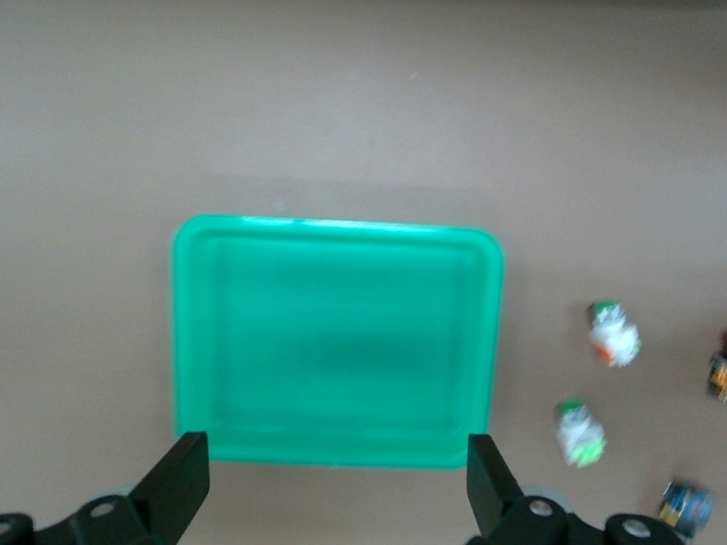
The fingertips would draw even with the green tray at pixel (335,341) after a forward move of 32.0 centimetres.
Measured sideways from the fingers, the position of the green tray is 2.5 centimetres to the left.
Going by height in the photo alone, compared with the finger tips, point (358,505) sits lower.
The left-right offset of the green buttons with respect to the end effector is 25.2 centimetres to the right.
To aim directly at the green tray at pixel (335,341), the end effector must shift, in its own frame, down.
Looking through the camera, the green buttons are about 49.7 centimetres away.
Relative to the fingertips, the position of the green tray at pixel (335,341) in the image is higher.
